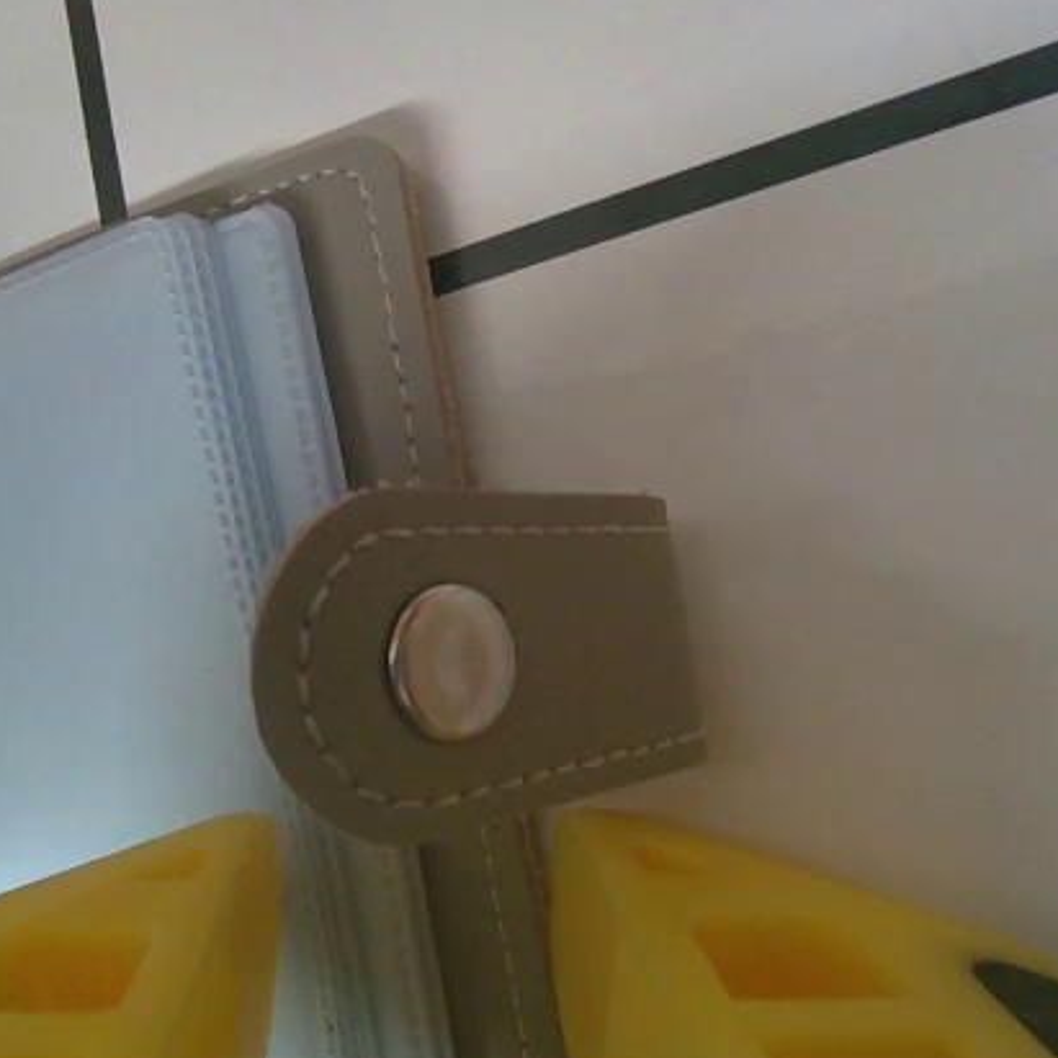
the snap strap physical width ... 2.1cm
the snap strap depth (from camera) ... 6.3cm
